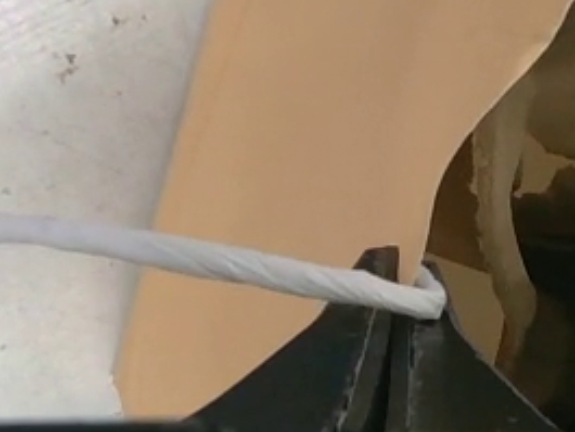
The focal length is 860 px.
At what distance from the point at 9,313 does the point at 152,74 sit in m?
0.115

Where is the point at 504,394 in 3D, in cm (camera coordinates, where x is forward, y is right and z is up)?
(8.4, 2.2, -1.8)

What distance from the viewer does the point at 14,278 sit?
14.76 inches

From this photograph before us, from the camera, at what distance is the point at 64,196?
1.224ft

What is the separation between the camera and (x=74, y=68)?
36.4 cm

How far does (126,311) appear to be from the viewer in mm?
389

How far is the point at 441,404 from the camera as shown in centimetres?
8.2

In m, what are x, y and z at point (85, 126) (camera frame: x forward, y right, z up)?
(0.370, -0.082, 0.037)

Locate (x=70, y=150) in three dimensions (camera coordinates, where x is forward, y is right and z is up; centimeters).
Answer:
(37.1, -8.8, 2.7)

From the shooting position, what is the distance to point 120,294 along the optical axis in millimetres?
388

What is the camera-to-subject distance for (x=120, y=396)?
1.254 feet

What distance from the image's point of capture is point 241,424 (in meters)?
0.078

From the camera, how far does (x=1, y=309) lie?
37.6cm
